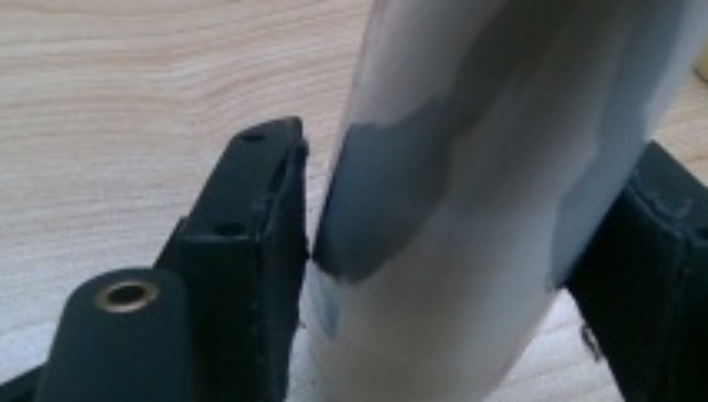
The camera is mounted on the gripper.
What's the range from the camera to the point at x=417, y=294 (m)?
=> 0.084 metres.
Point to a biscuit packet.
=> Not in view.
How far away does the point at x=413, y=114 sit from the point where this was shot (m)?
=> 0.070 metres.
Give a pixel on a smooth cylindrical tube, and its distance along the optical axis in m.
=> x=526, y=71, 0.062 metres
